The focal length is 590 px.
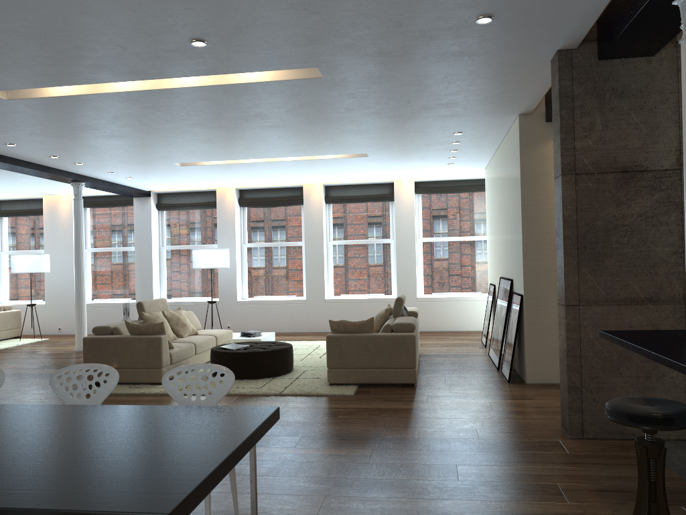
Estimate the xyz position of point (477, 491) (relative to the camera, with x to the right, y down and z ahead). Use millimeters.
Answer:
(814, 1407, 3580)

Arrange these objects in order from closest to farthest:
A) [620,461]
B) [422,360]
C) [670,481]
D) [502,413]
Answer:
[670,481], [620,461], [502,413], [422,360]

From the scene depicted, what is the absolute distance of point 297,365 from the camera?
8.12 metres

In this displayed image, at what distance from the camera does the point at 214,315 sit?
1232 cm

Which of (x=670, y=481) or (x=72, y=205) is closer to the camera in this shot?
(x=670, y=481)

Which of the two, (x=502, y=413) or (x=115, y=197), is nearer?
(x=502, y=413)

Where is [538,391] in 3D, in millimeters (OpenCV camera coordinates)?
(2036, 1400, 6193)

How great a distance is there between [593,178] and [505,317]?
3.18m

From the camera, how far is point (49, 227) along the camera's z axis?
42.2 feet

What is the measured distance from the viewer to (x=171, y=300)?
1280 centimetres

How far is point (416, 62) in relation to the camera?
4784 millimetres

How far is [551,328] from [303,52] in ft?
13.3

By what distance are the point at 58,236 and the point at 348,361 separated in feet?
29.2

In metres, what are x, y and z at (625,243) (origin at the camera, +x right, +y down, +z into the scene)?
(2.14, -0.10, 4.51)

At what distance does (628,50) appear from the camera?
435 cm

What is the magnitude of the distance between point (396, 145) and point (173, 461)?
22.1 feet

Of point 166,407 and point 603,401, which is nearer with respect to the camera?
point 166,407

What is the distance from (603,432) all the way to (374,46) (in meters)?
3.38

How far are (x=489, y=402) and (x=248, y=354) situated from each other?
2914 mm

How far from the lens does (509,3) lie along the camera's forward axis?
3.74 metres

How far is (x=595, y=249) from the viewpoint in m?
4.54

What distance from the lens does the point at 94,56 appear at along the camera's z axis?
4479mm

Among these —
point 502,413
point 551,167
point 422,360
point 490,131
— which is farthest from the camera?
point 422,360
